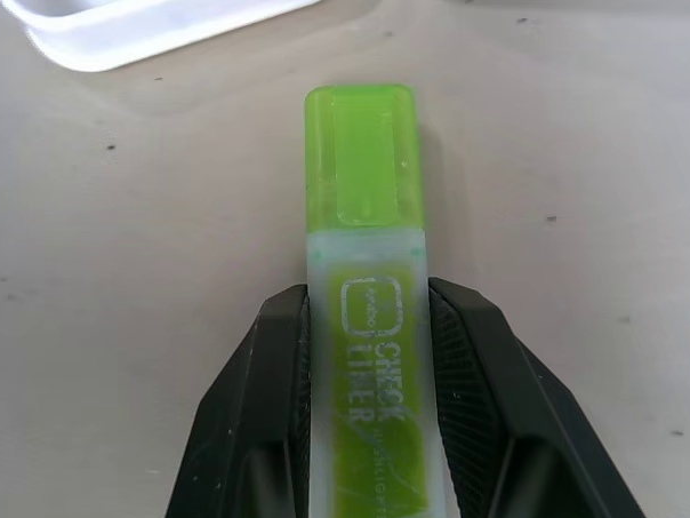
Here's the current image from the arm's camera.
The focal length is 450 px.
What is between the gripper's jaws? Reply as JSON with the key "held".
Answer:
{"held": "green highlighter"}
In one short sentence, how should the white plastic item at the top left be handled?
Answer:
Lift it gently by its rim and keep it level in case anything is inside.
Compute the depth of the green marker at (362, 233) in camera coordinates.
Answer:
9 centimetres.
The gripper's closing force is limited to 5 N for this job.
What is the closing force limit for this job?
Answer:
5 N
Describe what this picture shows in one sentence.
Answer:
Two black gripper jaws are on either side of a green-capped highlighter above a pale, speckled surface, with part of a white plastic item at the top left.
camera to point (329, 92) distance pls
Answer:
10 centimetres.
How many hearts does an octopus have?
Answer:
An octopus has three hearts.
